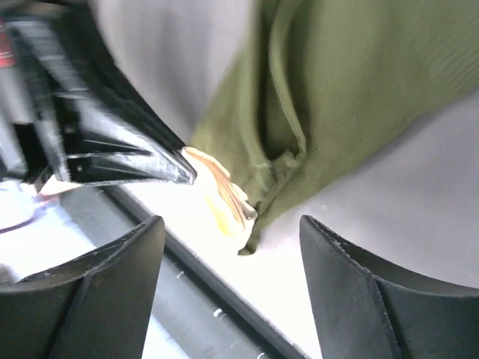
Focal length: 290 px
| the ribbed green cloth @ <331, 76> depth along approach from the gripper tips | 0.054 meters. |
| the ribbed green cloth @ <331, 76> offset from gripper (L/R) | Right: 0.050 meters. |
